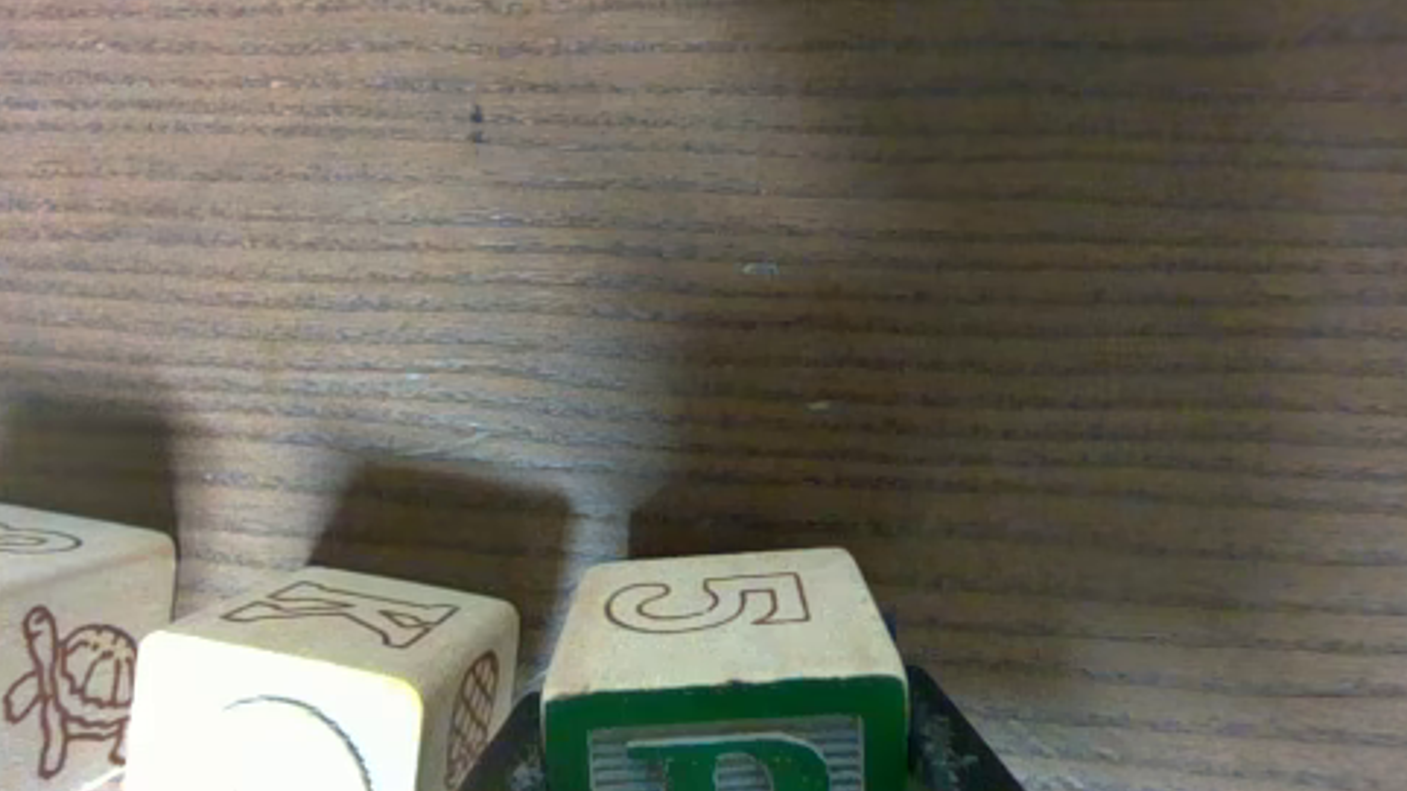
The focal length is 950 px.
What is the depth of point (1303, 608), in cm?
10.6
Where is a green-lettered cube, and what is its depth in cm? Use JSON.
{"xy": [725, 701], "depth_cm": 7.5}
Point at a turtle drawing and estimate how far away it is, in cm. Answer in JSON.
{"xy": [77, 687], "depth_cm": 10.6}
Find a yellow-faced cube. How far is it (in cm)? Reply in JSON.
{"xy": [331, 690], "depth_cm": 8.9}
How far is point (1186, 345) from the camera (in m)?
0.106
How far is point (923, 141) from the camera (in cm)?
10.9
